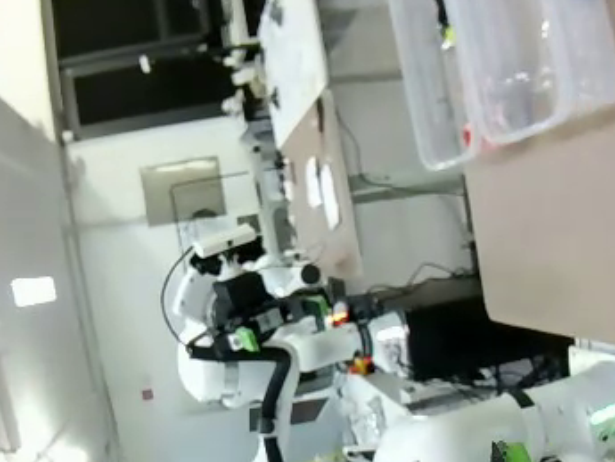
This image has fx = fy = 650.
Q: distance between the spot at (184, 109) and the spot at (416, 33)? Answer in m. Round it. 4.4
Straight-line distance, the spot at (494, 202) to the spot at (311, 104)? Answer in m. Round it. 1.3
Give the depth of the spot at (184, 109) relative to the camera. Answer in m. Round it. 5.2
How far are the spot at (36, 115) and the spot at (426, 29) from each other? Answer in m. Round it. 4.3
